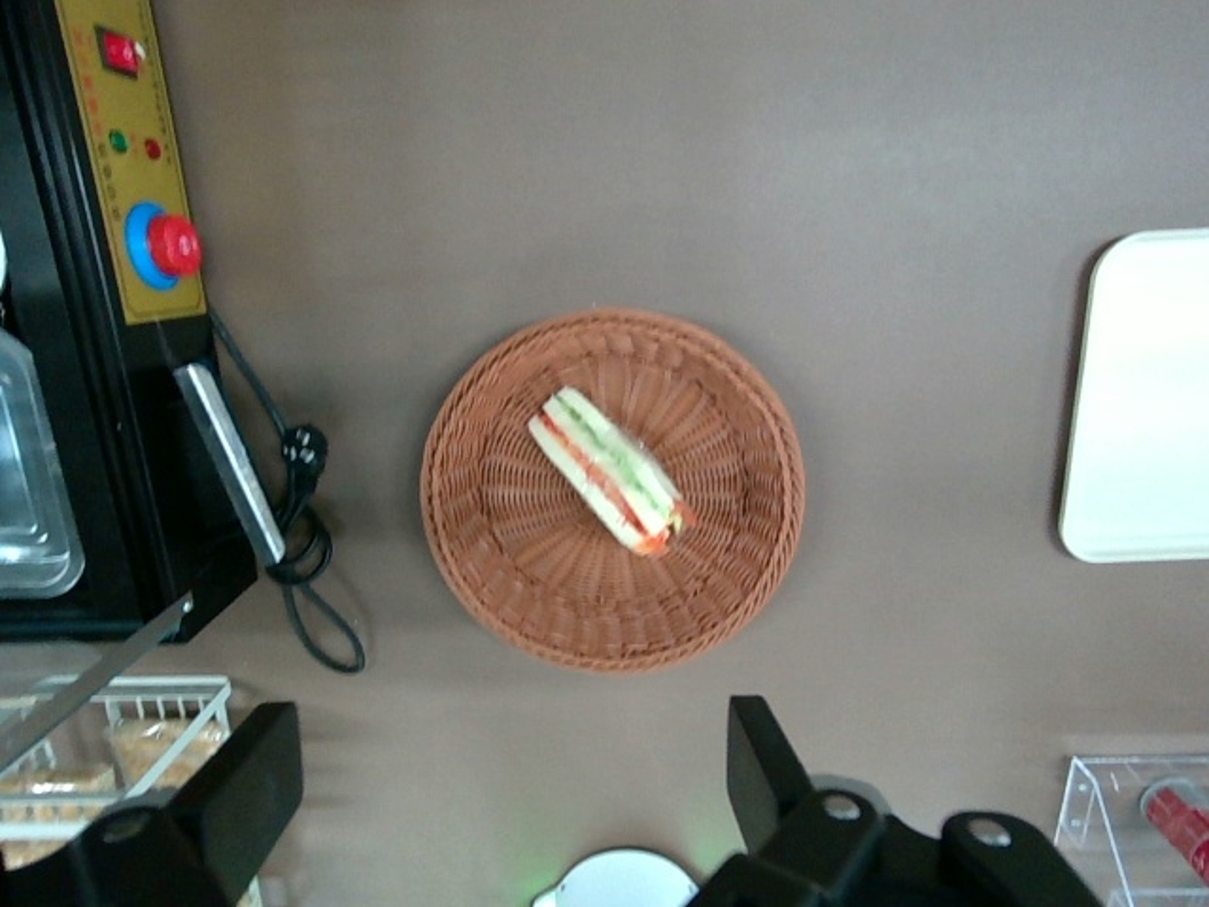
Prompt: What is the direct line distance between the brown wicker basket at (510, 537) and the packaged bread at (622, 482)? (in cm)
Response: 15.2

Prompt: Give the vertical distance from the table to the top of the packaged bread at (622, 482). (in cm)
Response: 13.6

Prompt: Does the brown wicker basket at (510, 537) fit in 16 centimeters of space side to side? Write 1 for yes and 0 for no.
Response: 0

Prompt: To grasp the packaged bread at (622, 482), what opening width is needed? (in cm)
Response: 5.6

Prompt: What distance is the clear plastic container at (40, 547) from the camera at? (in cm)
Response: 49.0

